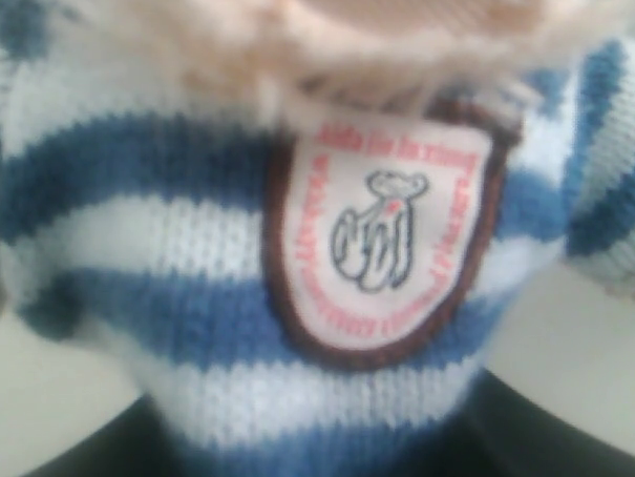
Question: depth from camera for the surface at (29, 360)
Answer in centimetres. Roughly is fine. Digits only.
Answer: 23

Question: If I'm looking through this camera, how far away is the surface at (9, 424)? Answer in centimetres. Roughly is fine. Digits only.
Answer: 24

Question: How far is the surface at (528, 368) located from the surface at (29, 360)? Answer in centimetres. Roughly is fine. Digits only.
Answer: 22

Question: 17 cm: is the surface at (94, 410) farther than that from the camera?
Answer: Yes.

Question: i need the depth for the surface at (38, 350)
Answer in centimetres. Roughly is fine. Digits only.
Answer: 23

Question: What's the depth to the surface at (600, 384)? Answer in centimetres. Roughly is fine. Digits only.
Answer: 23

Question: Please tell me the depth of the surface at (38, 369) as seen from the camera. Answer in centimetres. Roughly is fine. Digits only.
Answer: 23

